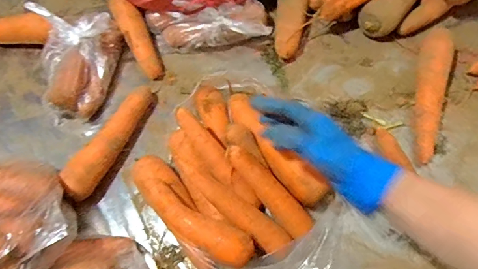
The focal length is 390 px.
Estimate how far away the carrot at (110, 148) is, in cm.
58.7
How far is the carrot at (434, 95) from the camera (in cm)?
60.3
